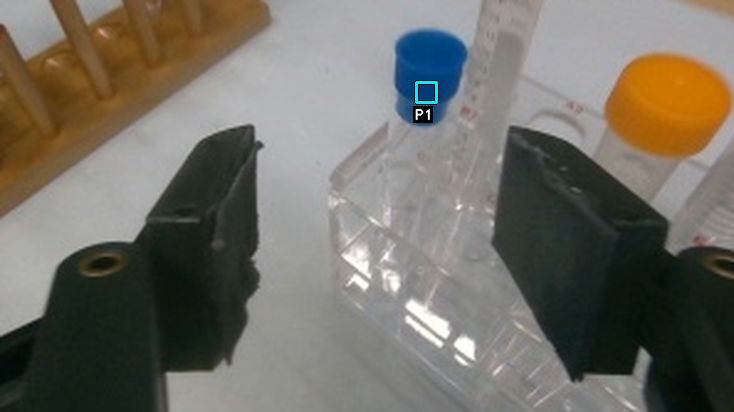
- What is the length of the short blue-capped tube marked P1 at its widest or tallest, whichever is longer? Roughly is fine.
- It measures roughly 1 inch.
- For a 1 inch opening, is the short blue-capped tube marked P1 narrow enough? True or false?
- True
